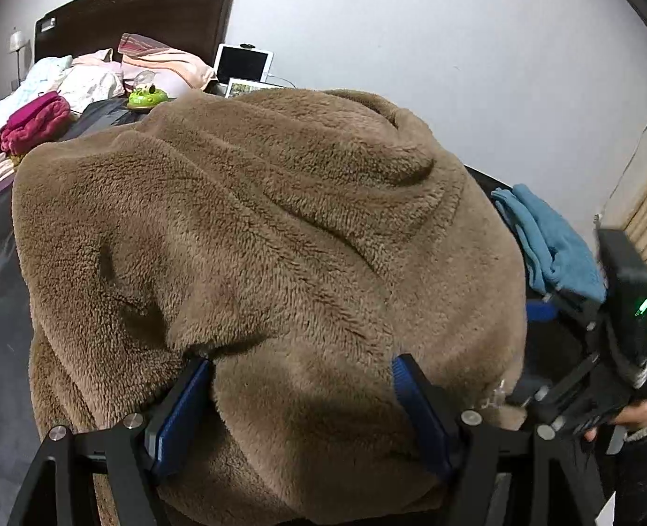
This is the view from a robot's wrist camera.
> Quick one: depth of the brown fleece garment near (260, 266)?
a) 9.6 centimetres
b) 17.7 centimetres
a)
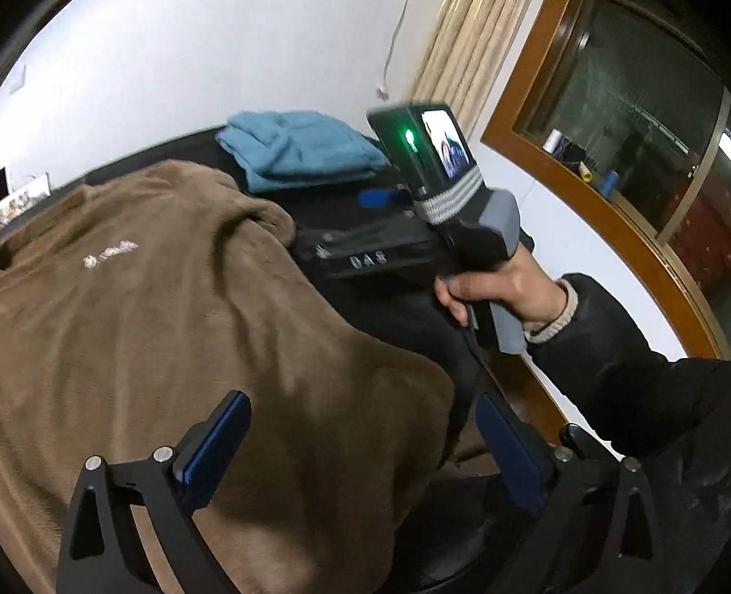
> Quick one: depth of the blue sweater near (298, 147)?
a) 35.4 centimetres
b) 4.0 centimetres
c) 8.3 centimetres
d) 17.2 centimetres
a)
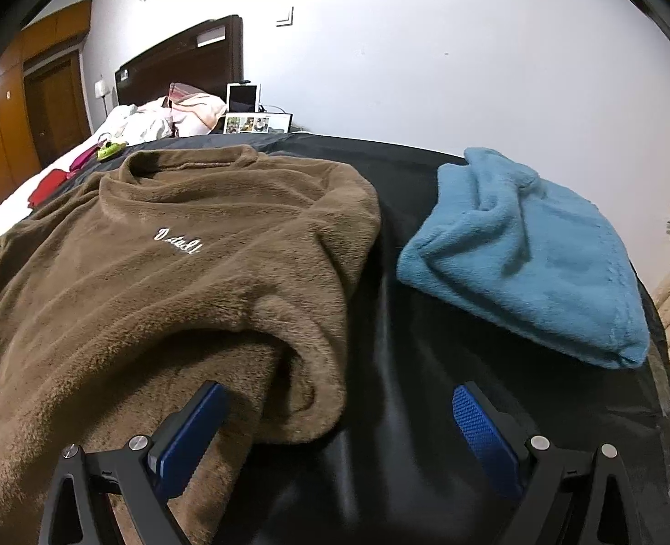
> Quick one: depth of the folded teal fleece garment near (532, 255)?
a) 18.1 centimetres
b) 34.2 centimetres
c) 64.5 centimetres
a)
